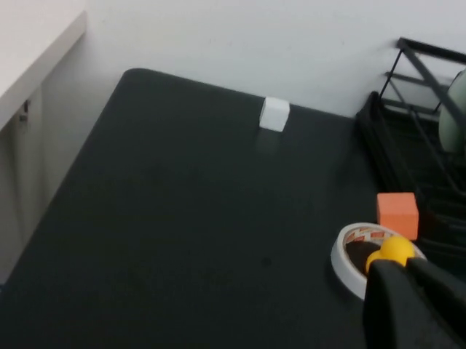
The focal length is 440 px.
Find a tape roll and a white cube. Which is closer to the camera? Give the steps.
Tape roll: at (353, 279), depth: about 41.0 cm
White cube: at (275, 109), depth: about 59.6 cm
Compare the depths: 41.0 < 59.6
Closer: tape roll
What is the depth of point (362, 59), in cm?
67.8
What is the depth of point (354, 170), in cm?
58.2
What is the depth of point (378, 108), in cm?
68.6
